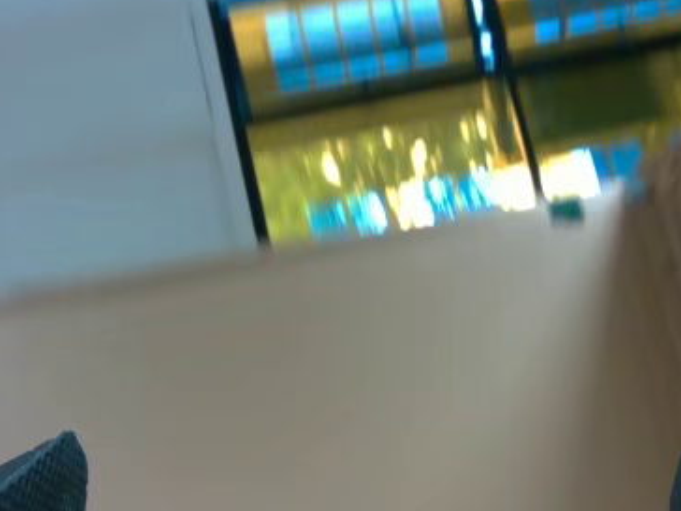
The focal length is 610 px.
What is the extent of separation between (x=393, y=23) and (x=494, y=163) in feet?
2.169

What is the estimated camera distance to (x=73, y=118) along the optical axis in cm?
209.9

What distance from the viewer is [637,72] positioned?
2.324 metres

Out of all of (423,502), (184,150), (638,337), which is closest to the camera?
(423,502)

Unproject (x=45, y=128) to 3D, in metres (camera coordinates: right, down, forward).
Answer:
(-0.983, -0.427, 2.087)

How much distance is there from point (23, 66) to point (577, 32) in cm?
203.0

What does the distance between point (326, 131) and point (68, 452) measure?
221.5 centimetres

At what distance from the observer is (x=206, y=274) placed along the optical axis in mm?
773

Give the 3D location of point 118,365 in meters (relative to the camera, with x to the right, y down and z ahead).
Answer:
(-0.262, 0.132, 0.742)

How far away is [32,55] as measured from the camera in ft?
6.985

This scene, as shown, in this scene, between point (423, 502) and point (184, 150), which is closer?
point (423, 502)

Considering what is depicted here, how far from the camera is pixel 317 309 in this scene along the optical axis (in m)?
0.764

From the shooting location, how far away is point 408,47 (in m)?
2.293

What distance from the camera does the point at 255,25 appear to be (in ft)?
7.405

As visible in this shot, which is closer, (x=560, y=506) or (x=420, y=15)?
(x=560, y=506)

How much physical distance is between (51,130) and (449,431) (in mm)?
1849

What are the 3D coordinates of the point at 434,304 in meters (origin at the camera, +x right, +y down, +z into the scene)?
(0.122, 0.062, 0.771)

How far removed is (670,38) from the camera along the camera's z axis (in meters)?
2.356

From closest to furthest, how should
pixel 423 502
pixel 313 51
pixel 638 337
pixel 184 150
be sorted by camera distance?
pixel 423 502, pixel 638 337, pixel 184 150, pixel 313 51

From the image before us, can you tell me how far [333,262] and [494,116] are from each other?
1721 millimetres

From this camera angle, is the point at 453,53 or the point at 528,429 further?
the point at 453,53

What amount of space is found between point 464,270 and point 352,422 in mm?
238

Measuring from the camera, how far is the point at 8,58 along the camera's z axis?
212.0 cm
